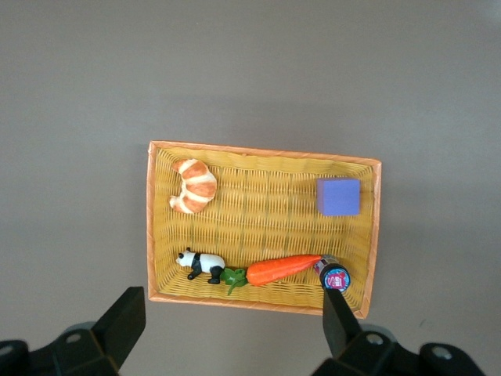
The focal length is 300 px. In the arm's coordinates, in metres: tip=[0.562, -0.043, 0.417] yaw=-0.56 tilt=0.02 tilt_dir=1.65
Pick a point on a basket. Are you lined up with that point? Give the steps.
Basket: pixel (261, 215)
Spot straight below the gripper: (250, 207)
Gap right in the picture ≈ 0.022 m
Gap up in the picture ≈ -0.016 m
Picture right, in the arm's axes = (cos(yaw), sin(yaw)) = (cos(-0.56), sin(-0.56)) = (0.847, -0.531)
Picture up, in the arm's axes = (-sin(yaw), cos(yaw)) = (0.531, 0.847)
Move = gap right × picture right + gap up × picture up = 0.022 × (0.847, -0.531) + (-0.016) × (0.531, 0.847) = (0.010, -0.025) m
New position = tip + move = (0.562, -0.043) + (0.010, -0.025) = (0.572, -0.068) m
Distance to move = √(0.010² + (-0.025)²) = 0.027 m
Lined up (within 0.02 m)? 0.027 ≥ 0.02, so no
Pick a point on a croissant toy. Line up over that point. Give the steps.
Croissant toy: pixel (199, 184)
Spot straight below the gripper: (250, 207)
Gap right in the picture ≈ -0.087 m
Gap up in the picture ≈ 0.048 m
Picture right, in the arm's axes = (cos(yaw), sin(yaw)) = (cos(-0.56), sin(-0.56)) = (0.847, -0.531)
Picture up, in the arm's axes = (-sin(yaw), cos(yaw)) = (0.531, 0.847)
Move = gap right × picture right + gap up × picture up = -0.087 × (0.847, -0.531) + 0.048 × (0.531, 0.847) = (-0.048, 0.087) m
New position = tip + move = (0.562, -0.043) + (-0.048, 0.087) = (0.514, 0.044) m
Distance to move = √((-0.048)² + 0.087²) = 0.099 m
Lined up before moving (within 0.02 m)? 0.099 ≥ 0.02, so no
